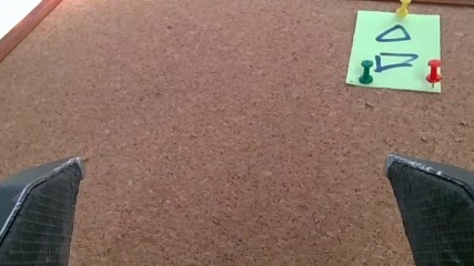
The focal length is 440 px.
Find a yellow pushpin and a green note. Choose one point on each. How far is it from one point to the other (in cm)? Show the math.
Yellow pushpin: pixel (404, 3), depth ≈ 28.7 cm
Green note: pixel (395, 51), depth ≈ 26.7 cm
Gap in the image plane ≈ 3.9 cm
Depth gap = 28.7 − 26.7 = 2.0 cm
Straight-line distance = √(gap in the image plane² + depth gap²) = √(3.9² + 2.0²) = 4.4 cm
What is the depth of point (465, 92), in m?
0.236
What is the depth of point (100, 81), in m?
0.296
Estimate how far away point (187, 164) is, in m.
0.232
